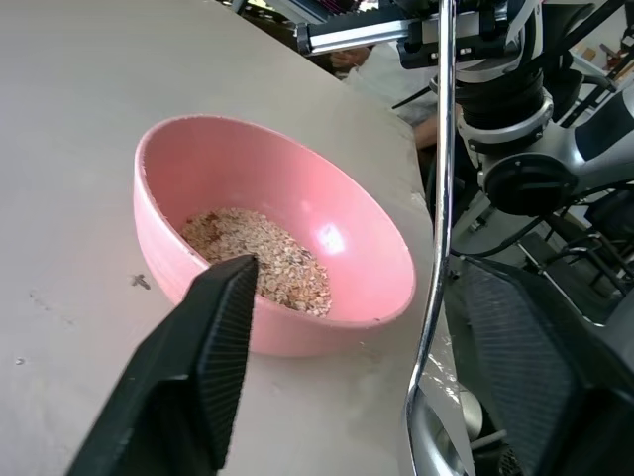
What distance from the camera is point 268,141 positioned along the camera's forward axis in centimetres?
22.9

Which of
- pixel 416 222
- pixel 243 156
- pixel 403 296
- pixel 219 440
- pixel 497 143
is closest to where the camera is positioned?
pixel 219 440

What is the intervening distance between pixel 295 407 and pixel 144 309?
0.078 m

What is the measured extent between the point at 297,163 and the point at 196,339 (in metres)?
0.187

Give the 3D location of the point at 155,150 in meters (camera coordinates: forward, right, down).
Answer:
(0.168, -0.070, -0.038)

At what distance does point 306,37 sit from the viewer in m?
0.147

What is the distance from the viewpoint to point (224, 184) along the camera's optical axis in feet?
0.740

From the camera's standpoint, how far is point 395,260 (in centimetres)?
20.9

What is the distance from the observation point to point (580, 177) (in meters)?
0.301

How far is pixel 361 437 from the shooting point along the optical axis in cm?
17.5

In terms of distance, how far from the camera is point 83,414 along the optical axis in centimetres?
12.5

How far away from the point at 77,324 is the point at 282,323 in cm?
8.0

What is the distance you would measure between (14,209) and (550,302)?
200 mm

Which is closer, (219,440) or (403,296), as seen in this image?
(219,440)

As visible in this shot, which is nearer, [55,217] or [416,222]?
[55,217]

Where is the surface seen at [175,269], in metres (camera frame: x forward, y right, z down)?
(0.135, -0.049, 0.011)

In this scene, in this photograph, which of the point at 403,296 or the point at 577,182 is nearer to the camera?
the point at 403,296

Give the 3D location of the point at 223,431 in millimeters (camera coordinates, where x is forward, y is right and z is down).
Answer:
(70, -17, 35)

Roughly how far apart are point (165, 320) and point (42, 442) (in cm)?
8.3

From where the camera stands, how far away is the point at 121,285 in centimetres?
16.9

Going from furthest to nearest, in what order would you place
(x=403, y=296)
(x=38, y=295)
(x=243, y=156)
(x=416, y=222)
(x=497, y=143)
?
(x=416, y=222), (x=497, y=143), (x=243, y=156), (x=403, y=296), (x=38, y=295)

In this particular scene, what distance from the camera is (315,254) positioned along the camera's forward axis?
24.3cm

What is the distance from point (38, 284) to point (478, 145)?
11.47 inches
